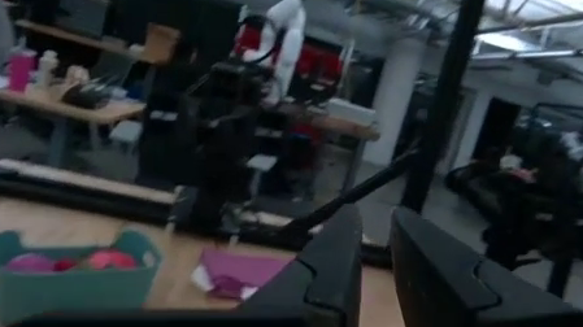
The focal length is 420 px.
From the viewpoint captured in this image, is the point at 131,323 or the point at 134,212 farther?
the point at 134,212

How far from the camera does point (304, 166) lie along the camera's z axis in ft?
10.892

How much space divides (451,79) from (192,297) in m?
0.554

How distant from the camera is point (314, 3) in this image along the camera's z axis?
4642 millimetres

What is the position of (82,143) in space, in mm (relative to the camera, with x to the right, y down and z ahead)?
(-1160, -115, 2475)

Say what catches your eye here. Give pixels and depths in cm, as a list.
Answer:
- produce (111, 258): 49.6 cm
- tupperware (72, 292): 43.5 cm

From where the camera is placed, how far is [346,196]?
0.763 metres

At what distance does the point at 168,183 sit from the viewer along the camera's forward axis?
2.062 m

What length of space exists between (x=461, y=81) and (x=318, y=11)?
4212 millimetres

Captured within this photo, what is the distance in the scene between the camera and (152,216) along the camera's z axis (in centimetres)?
73.5

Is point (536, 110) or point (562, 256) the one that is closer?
point (562, 256)

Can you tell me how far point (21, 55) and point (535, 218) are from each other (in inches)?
82.83

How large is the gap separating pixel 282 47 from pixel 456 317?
241.1cm

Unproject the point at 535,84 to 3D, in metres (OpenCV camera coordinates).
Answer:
(2.765, -0.892, 4.468)

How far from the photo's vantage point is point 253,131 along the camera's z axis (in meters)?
0.591

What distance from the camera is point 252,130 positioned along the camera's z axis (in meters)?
0.588

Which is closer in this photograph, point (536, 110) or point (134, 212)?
point (134, 212)

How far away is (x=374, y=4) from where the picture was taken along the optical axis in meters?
4.601
